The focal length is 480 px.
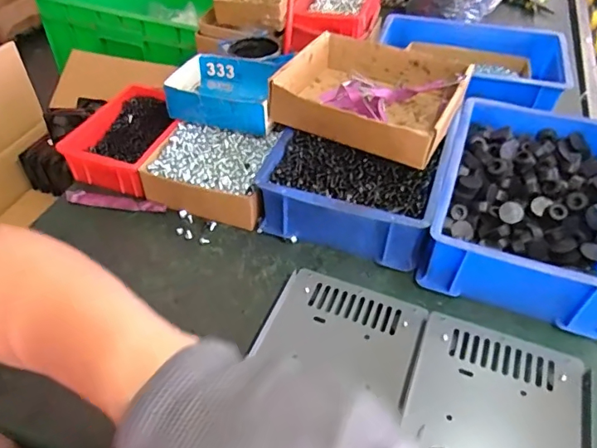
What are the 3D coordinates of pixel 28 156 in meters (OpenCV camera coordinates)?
(-0.530, -0.132, 0.902)

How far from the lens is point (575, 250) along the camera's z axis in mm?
548

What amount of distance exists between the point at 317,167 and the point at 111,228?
28.6 cm

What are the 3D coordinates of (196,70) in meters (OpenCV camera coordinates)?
(-0.156, -0.230, 0.718)

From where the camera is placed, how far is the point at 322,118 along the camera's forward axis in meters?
0.588

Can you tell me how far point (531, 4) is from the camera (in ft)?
3.699

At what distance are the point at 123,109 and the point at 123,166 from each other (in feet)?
0.553

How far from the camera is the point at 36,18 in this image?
7.846ft

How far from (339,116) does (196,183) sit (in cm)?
19.2

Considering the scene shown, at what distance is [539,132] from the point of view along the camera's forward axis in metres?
0.673

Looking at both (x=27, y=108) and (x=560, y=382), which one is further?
(x=27, y=108)

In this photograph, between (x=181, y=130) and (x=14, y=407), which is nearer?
(x=14, y=407)

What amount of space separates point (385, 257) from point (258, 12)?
1.834 feet

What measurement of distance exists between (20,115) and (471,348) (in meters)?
0.901

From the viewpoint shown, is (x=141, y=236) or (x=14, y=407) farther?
(x=141, y=236)

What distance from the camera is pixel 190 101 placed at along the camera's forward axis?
0.652 metres

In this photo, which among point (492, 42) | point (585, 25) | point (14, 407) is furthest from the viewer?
point (585, 25)

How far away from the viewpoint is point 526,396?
1.479ft

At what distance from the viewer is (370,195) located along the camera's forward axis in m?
0.572

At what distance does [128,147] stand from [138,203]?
12.7cm

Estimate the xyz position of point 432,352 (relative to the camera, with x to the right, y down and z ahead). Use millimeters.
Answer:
(131, 127, 476)

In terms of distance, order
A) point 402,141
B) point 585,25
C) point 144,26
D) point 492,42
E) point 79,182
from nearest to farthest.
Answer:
point 402,141
point 79,182
point 492,42
point 144,26
point 585,25

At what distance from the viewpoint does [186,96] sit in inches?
25.52
